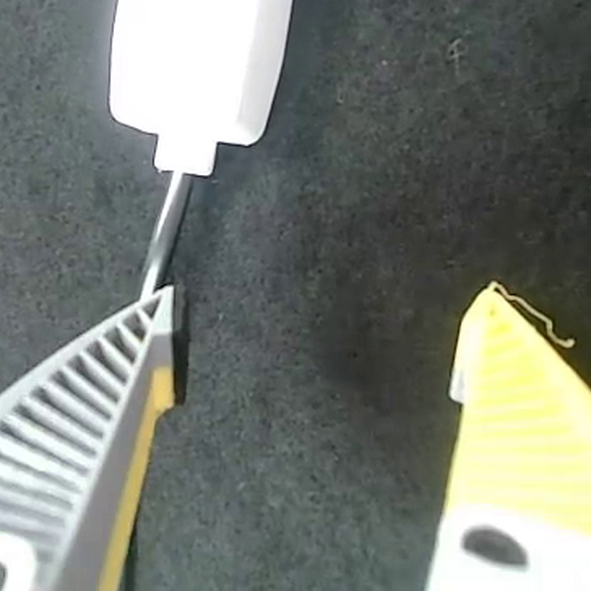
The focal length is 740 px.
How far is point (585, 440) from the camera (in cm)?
8.8
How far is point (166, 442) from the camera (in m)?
0.15
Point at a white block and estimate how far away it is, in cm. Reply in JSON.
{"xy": [203, 0], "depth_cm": 13.7}
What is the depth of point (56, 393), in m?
0.10
